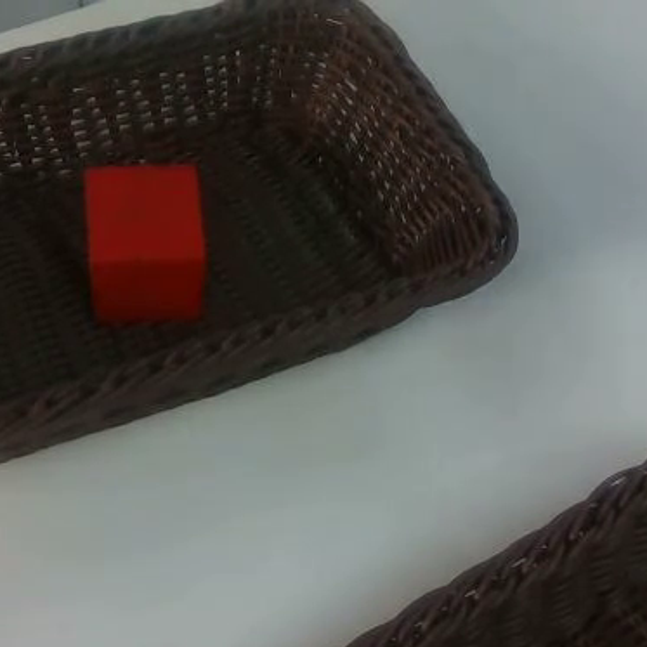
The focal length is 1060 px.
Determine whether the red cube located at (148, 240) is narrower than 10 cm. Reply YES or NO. YES
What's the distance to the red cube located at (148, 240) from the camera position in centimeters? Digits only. 44.8
